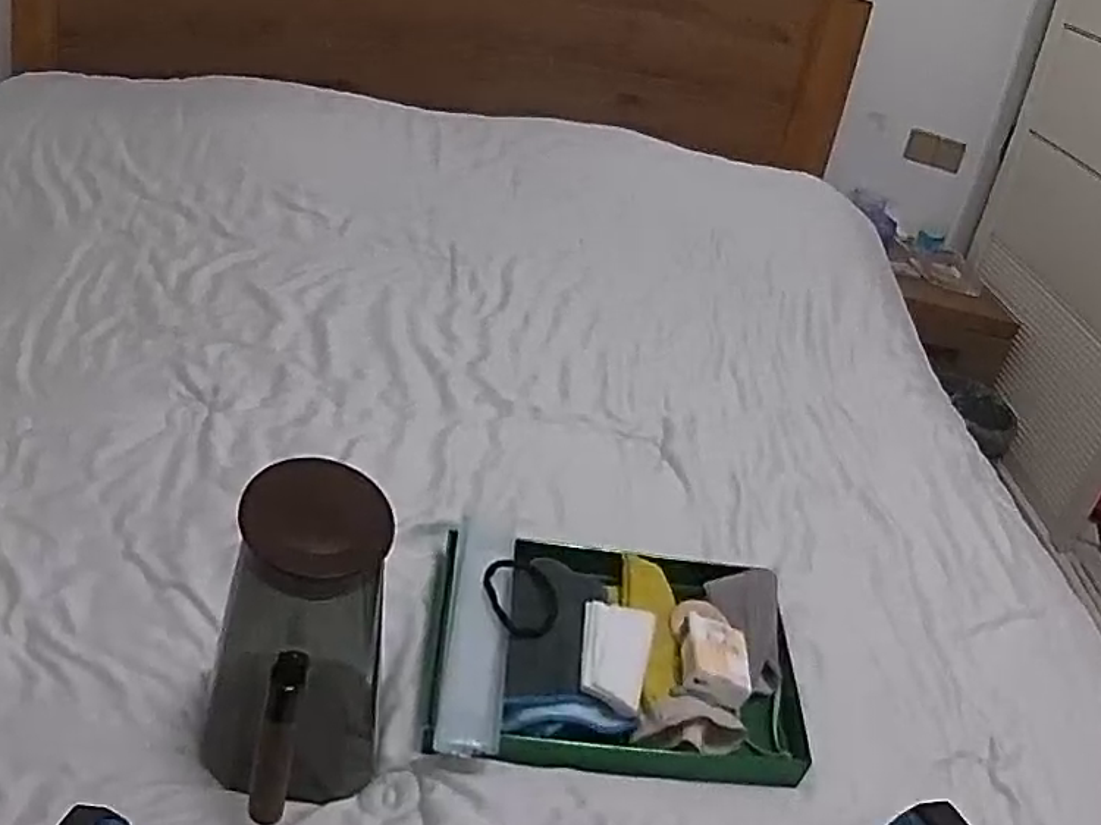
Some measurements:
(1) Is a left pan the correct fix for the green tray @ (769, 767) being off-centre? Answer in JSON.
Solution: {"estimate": "no"}
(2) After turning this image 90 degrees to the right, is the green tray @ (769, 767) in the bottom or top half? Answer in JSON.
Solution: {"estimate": "bottom"}
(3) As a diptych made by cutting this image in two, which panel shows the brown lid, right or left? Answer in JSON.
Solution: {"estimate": "left"}
